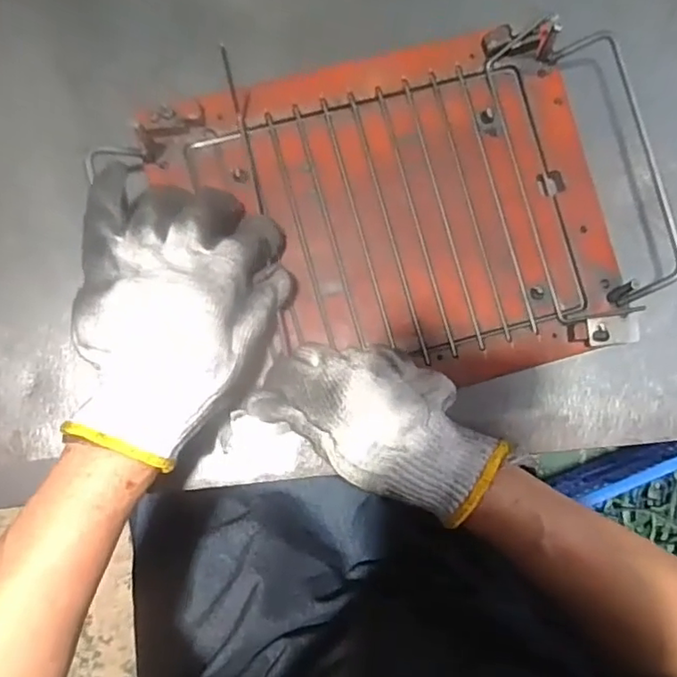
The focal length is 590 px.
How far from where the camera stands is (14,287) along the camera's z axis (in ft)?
1.412

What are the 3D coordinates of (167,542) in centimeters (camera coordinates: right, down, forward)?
(-15.7, 19.1, 53.3)

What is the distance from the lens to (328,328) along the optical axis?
0.412 meters

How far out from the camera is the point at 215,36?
0.480 metres

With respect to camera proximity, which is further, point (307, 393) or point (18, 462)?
point (18, 462)

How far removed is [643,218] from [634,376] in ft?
0.385

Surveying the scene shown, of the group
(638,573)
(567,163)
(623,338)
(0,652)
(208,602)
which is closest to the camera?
(0,652)

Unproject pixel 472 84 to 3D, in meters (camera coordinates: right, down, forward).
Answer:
(0.098, -0.178, 0.440)

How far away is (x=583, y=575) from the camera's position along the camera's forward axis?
0.994ft

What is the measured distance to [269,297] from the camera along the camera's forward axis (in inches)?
14.88

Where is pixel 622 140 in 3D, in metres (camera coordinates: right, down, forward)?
(0.213, -0.145, 0.445)

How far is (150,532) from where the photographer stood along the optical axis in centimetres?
55.2

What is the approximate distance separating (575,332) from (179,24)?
0.367 metres

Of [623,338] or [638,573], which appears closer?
[638,573]

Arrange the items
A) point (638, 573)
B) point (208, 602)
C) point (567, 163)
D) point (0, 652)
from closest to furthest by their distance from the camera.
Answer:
point (0, 652), point (638, 573), point (567, 163), point (208, 602)

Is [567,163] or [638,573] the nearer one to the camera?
[638,573]

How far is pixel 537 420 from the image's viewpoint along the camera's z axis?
0.415 meters

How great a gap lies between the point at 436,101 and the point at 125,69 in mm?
225

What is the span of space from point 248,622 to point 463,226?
1.138 ft

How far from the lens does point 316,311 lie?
1.364ft

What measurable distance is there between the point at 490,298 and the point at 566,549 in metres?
0.180

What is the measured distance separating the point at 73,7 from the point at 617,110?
1.307 ft

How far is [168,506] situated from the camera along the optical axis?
55.4 cm
